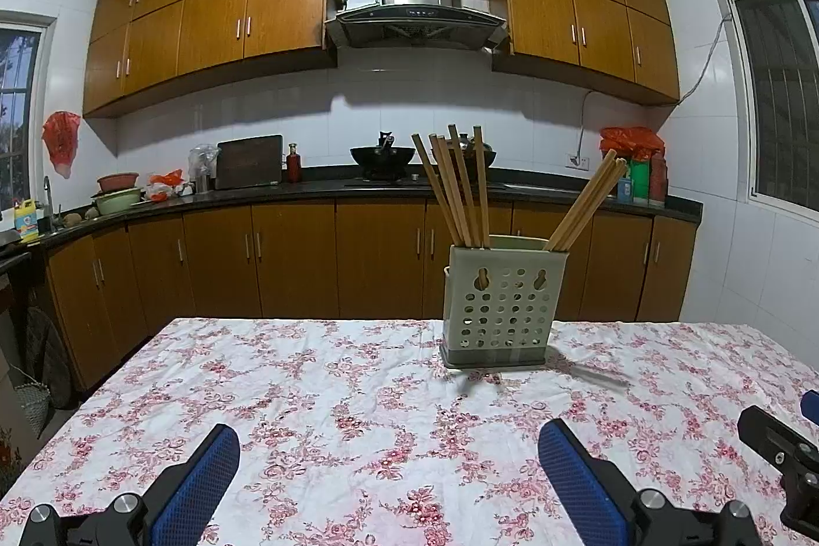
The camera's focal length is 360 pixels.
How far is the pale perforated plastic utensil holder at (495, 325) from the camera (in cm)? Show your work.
Physical span ≈ 15.9 cm
Opposite edges: (499, 366), (508, 236)
Span in pixels = √((508 − 499)² + (366 − 236)²) = 130 px
Depth = focal length × physical span / span in pixels = 360 × 15.9 / 130 = 44.0 cm
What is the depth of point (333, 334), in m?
0.501
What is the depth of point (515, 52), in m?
1.335
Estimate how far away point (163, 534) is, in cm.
6.0
